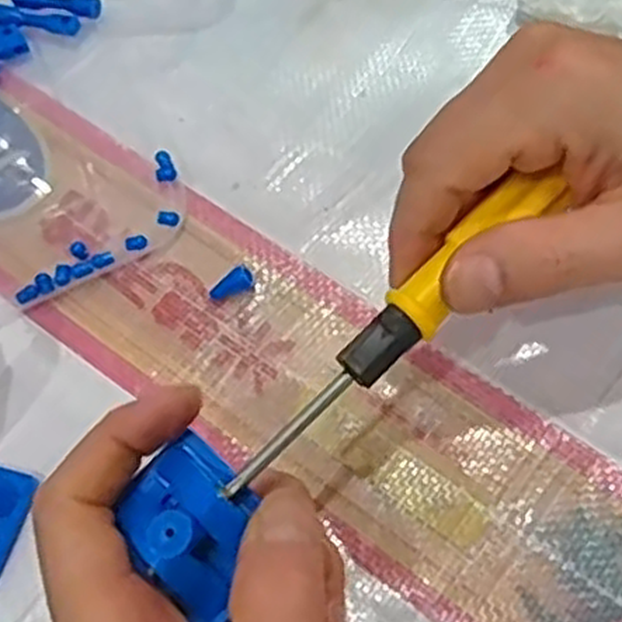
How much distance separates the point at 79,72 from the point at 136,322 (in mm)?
117

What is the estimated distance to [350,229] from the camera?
1.044ft

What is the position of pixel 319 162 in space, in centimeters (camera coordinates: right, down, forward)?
(0.4, -6.0, 33.5)

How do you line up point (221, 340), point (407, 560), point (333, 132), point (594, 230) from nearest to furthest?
point (594, 230) → point (407, 560) → point (221, 340) → point (333, 132)

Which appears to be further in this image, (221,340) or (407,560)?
(221,340)

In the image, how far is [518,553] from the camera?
0.272 meters

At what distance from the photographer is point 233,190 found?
1.092 ft

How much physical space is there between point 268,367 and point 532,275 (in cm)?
11.4

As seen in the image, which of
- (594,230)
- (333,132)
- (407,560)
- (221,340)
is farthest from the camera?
(333,132)

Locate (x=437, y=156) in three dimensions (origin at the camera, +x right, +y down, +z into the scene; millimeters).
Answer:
(35, -42, 226)

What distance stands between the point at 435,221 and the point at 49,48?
212 mm

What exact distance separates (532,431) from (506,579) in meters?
0.047

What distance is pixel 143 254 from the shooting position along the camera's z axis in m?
0.321

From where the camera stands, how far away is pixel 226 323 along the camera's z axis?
309 millimetres

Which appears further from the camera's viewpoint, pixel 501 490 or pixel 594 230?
pixel 501 490

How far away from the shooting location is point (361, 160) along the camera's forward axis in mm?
332

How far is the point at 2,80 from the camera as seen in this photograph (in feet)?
1.176

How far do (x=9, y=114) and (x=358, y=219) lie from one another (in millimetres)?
151

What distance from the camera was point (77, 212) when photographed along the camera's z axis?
0.332 meters

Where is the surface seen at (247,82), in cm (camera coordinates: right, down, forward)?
(-2.6, -9.6, 35.1)

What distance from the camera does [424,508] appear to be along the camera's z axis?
0.279 meters

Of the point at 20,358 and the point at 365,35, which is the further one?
the point at 365,35

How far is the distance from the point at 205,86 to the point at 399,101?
0.266ft
